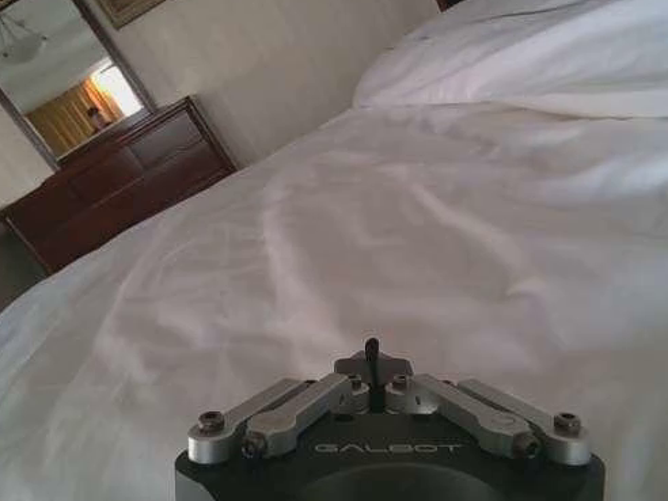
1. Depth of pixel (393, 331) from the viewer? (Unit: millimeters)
356 millimeters
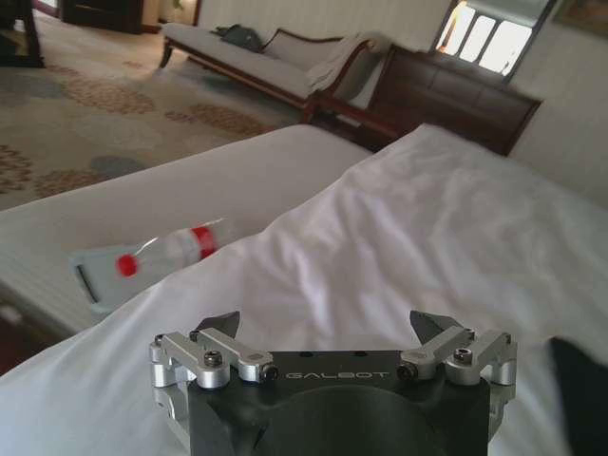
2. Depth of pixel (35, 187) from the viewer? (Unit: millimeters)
1380 millimeters
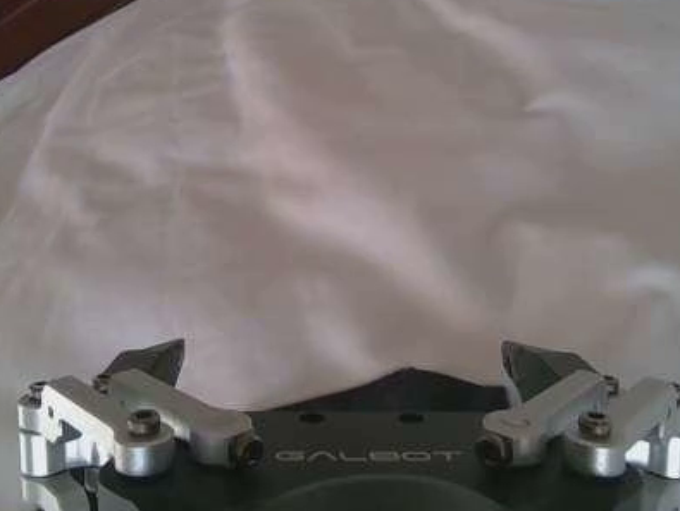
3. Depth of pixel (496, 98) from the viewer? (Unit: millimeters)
357 millimeters
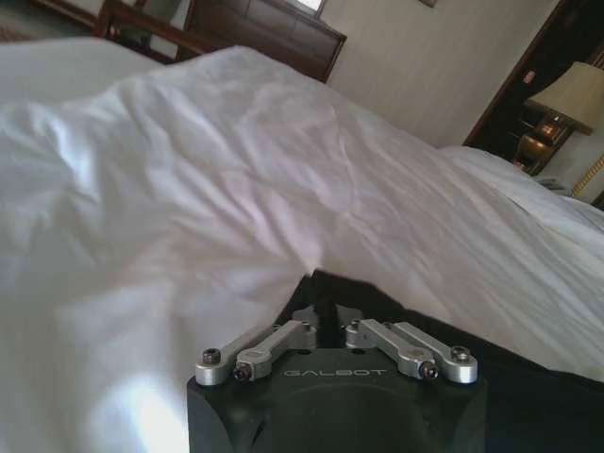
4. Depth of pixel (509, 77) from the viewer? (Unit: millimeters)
3335 millimeters
